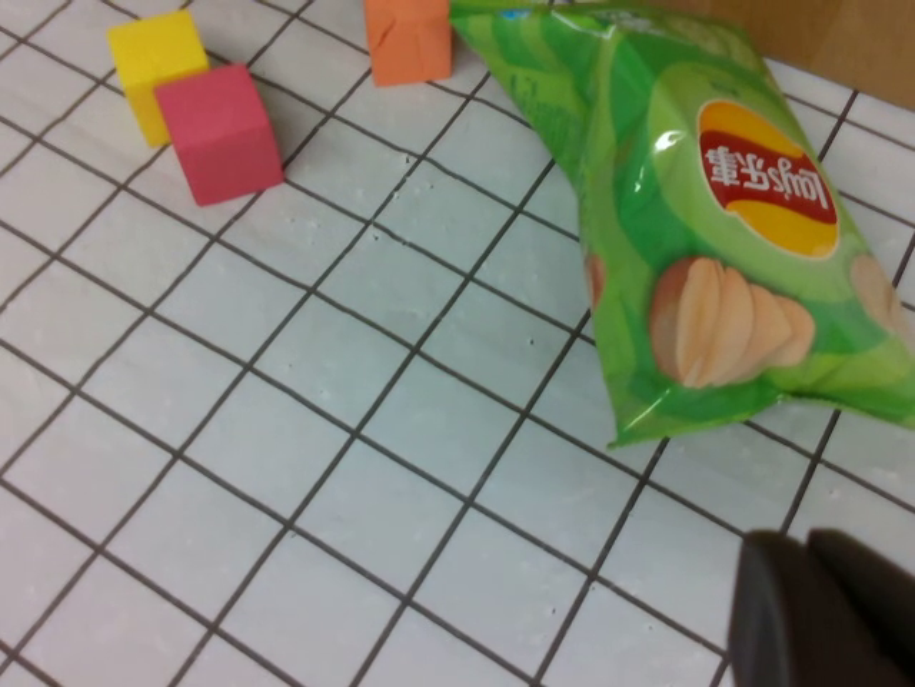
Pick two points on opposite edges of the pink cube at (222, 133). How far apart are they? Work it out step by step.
Actual size ≈ 3.5 cm
Edge pixels: (177, 150), (267, 117)
Size in pixels = √((267 − 177)² + (150 − 117)²) = 96 px
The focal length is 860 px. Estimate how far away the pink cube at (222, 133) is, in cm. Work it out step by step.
Distance from the camera = focal length × actual size / size in pixels = 860 × 3.5 / 96 = 31.4 cm
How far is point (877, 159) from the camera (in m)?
0.36
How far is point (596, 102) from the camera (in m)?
0.29
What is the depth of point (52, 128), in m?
0.36
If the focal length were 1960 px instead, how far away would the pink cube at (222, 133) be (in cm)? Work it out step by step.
Distance from the camera = focal length × actual size / size in pixels = 1960 × 3.5 / 96 = 71.5 cm
